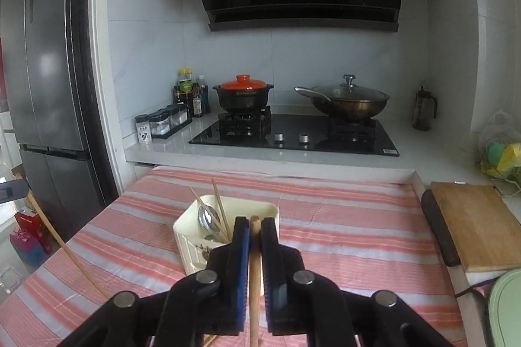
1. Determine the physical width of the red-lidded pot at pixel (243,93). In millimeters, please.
207 millimeters
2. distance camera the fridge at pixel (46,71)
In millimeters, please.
879 millimeters
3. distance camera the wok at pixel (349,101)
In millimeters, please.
855 millimeters
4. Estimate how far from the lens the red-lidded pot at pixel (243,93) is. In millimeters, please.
1011 millimeters
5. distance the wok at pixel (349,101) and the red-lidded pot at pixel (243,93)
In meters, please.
0.402 meters
